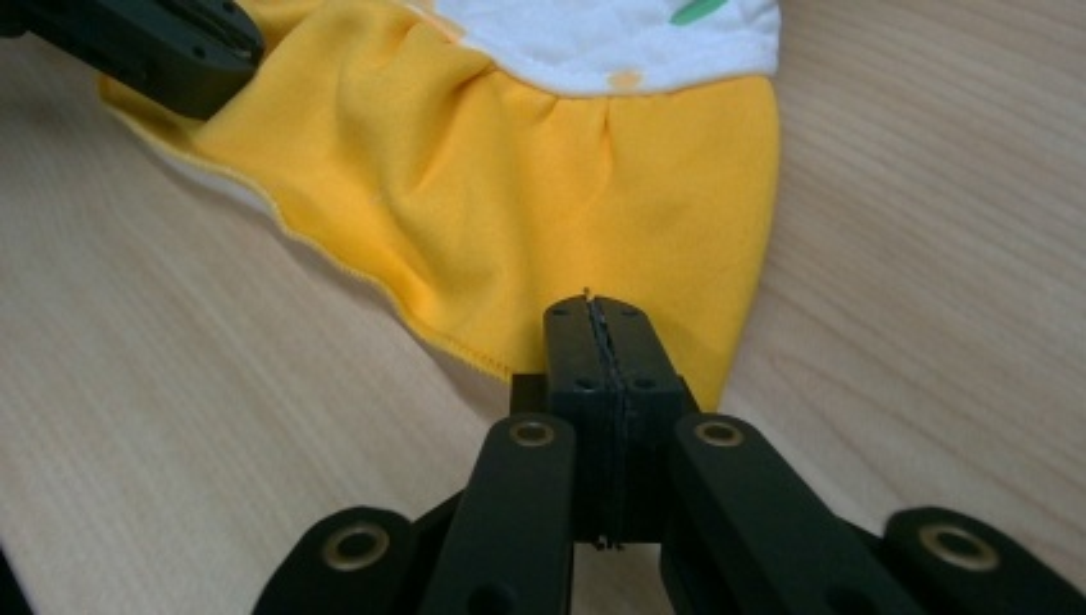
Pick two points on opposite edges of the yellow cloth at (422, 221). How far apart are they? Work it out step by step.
Physical size ~ 5.7 cm
Edge pixels: (402, 319), (458, 48)
Size in pixels = sqrt((458 - 402)**2 + (319 - 48)**2) = 277 px
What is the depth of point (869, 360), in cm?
10.8
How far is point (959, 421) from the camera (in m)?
0.10
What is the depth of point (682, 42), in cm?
13.7
